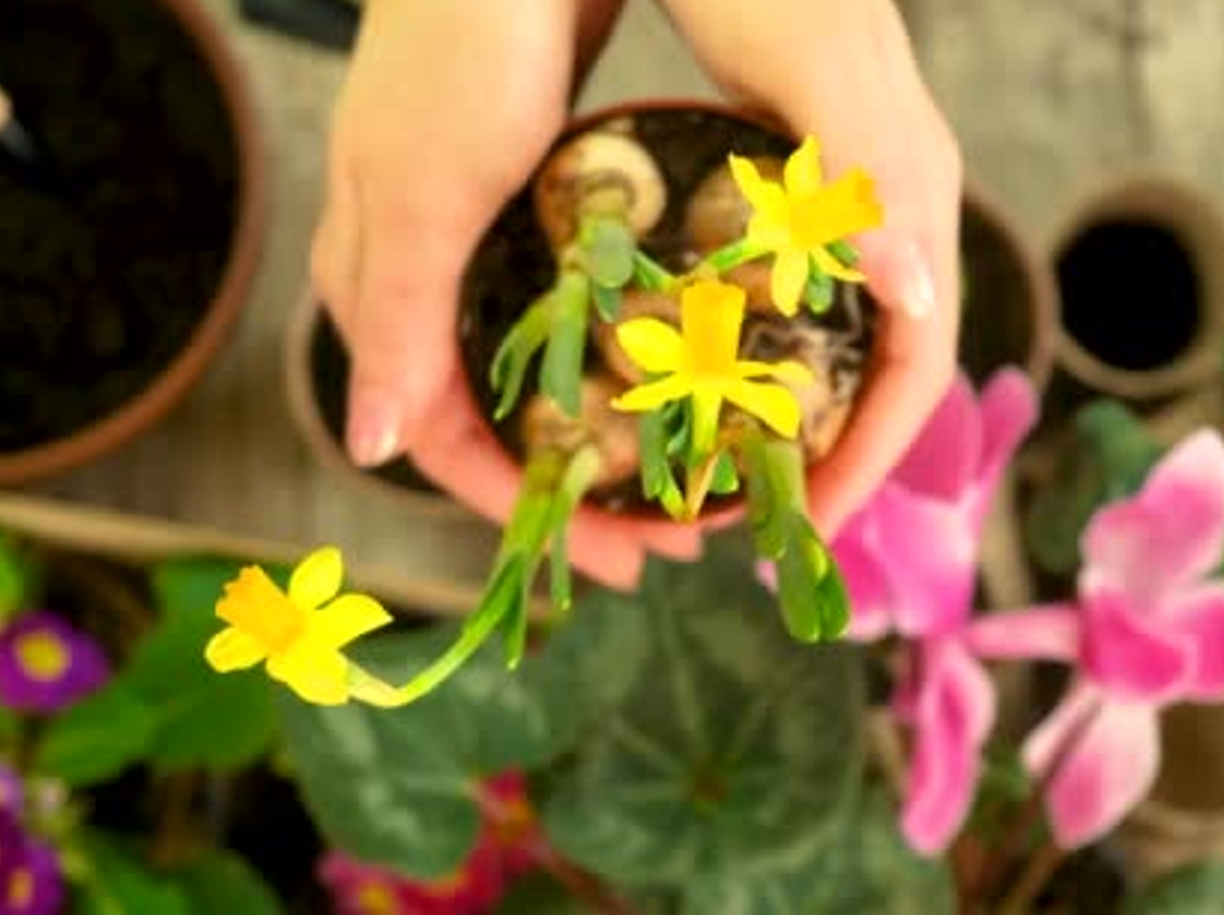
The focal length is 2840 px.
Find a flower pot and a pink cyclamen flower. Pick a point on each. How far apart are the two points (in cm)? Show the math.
Flower pot: pixel (674, 249), depth ≈ 65.9 cm
Pink cyclamen flower: pixel (1135, 638), depth ≈ 68.8 cm
Offset in the image plane ≈ 14.5 cm
Depth offset = 68.8 − 65.9 = 2.9 cm
Straight-line distance = √(offset in the image plane² + depth offset²) = √(14.5² + 2.9²) = 14.8 cm
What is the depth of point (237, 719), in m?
0.825
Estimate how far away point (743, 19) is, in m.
0.697
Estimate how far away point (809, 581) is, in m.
0.566
